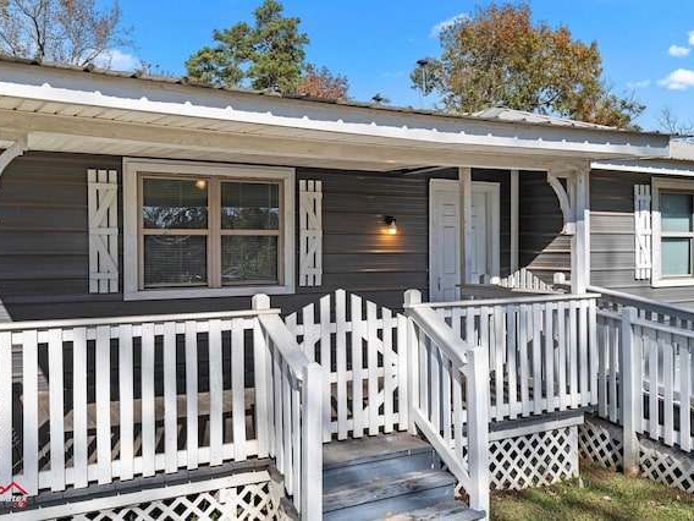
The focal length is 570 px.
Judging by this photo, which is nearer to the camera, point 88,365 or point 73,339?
point 73,339

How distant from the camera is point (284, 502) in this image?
3.24m

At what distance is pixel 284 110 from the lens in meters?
3.37

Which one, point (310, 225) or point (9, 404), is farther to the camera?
point (310, 225)

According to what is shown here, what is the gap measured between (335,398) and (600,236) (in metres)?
4.14

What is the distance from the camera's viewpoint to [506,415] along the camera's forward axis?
4308 millimetres

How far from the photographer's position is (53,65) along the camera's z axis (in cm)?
271

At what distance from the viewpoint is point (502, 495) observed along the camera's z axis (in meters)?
4.25

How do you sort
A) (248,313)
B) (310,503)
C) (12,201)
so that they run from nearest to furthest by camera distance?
1. (310,503)
2. (248,313)
3. (12,201)

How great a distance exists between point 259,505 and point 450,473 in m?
1.20

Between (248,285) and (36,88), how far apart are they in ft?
10.3

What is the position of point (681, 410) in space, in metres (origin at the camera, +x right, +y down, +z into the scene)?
(2.46, 1.10, 4.18)

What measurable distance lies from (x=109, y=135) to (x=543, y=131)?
298cm

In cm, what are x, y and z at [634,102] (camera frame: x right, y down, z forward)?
(1157, -636, 2282)

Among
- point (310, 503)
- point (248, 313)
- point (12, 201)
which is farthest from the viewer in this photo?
point (12, 201)

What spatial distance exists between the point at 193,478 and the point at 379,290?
11.0 feet

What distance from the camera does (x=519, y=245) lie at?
23.3 feet

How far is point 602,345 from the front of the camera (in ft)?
15.9

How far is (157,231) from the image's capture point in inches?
206

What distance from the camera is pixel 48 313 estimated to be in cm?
482

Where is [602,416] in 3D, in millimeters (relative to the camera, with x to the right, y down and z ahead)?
(2178, 1326, 4834)

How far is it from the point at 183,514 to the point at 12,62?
257cm

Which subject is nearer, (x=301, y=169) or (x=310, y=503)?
(x=310, y=503)
